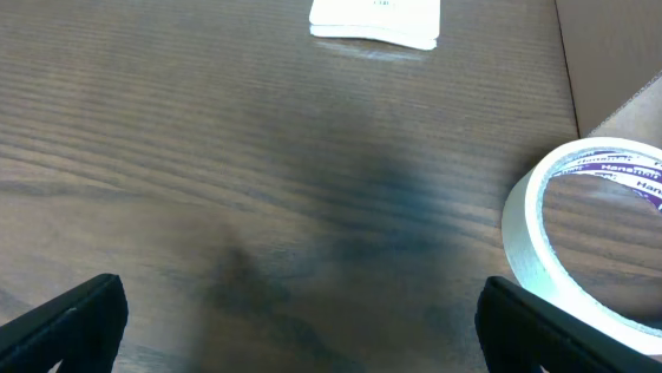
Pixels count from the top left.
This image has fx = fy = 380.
### Range to the tape roll?
[a] 38.0 cm
[b] 17.8 cm
[c] 173.4 cm
[d] 81.2 cm
[b] 17.8 cm

### What is the lateral distance, with direction, from the gripper tips to the tape roll?
[a] right: 15.4 cm
[b] left: 15.4 cm
[a] right: 15.4 cm

